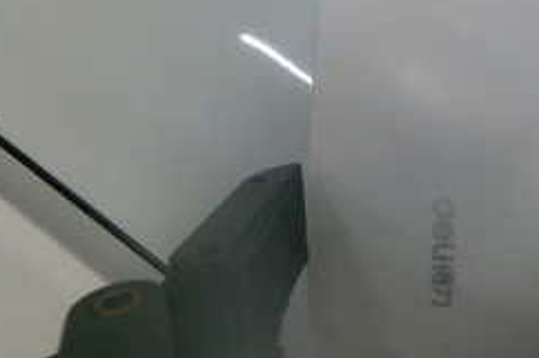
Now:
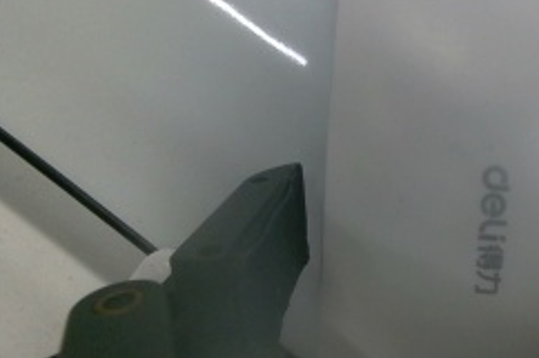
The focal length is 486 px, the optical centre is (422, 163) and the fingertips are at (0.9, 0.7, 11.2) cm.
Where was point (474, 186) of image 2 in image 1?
[427, 214]
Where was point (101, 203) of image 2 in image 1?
[104, 214]
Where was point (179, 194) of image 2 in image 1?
[177, 209]
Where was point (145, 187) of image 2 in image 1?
[148, 203]
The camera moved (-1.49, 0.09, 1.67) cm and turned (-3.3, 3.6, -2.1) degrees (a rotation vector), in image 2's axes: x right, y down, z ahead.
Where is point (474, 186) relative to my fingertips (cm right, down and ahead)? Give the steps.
In image 1: (427, 214)
Lens distortion: small
Corrected for the turn = (427, 214) rotated by (3.3, -3.6, 2.1) degrees = (395, 185)
Disparity in x = 395 − 474 = -79 px
Pixels from centre = 395 − 422 = -27 px
Depth = (focal length × move right − pixels from centre × move ahead) ÷ disparity = (486 × (-1.49) − (-27) × 1.67) ÷ (-79) = (-724.14 − (-45.09)) ÷ (-79) = -679.05 ÷ (-79) = 8.6 cm
Right of the camera = (x − centre x) × depth ÷ focal length = (474 − 422) × 8.6 ÷ 486 = 0.9 cm
Down from the camera = (y − centre y) × depth ÷ focal length = (186 − 163) × 8.6 ÷ 486 = 0.4 cm
Offset = (right, down, depth) − fingertips = (0.9, 0.4, 8.6) − (0.9, 0.7, 11.2) = (0.0, -0.3, -2.6) cm
Between the fingers? maybe
